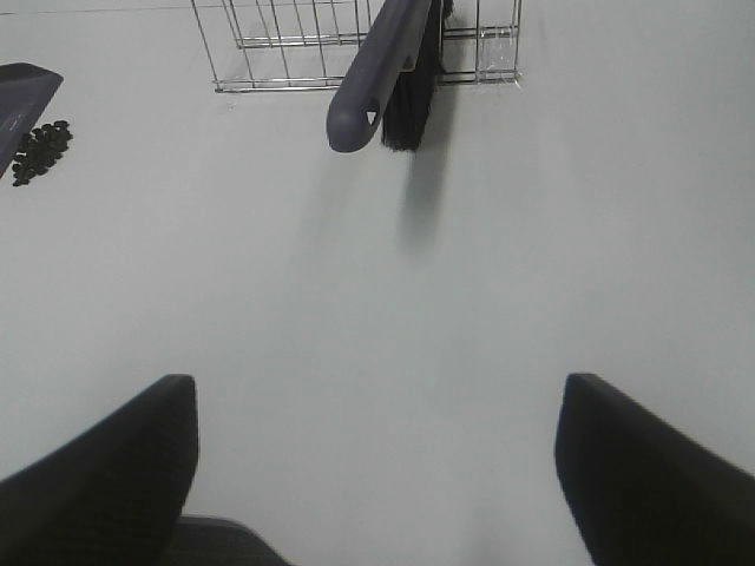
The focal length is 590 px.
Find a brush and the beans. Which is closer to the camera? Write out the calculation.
Brush: pixel (378, 72), depth ≈ 35.4 cm
Beans: pixel (41, 150), depth ≈ 54.8 cm
Comparison: 35.4 < 54.8
Closer: brush
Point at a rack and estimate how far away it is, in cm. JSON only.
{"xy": [271, 46], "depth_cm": 63.0}
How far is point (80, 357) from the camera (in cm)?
40.3
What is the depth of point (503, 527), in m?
0.316
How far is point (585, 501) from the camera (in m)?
0.108
